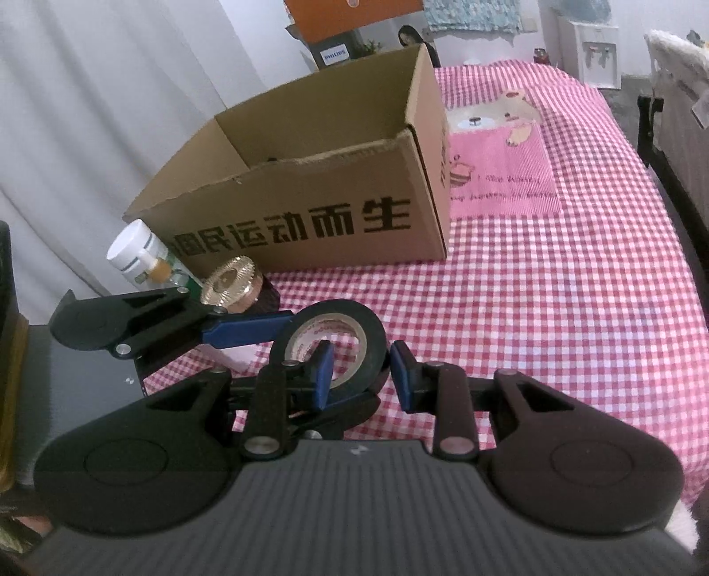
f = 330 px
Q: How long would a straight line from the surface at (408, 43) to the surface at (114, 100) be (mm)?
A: Around 1097 mm.
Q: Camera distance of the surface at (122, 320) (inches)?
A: Maybe 5.1 in.
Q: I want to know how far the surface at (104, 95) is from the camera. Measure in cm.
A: The camera is 81.1 cm from the surface at (104, 95).
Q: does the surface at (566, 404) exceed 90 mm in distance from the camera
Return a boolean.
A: False
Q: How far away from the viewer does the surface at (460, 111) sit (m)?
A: I'd say 0.385 m.
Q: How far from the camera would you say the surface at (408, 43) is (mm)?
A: Depth: 949 mm.
